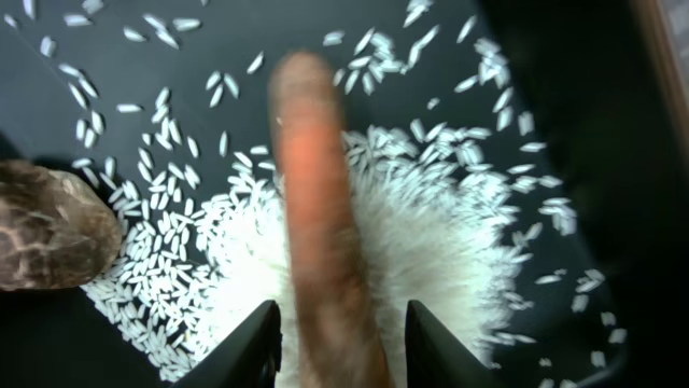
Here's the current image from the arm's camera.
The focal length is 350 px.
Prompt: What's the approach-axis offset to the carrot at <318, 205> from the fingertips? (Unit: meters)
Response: Around 0.02 m.

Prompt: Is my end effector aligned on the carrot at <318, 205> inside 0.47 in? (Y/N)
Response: N.

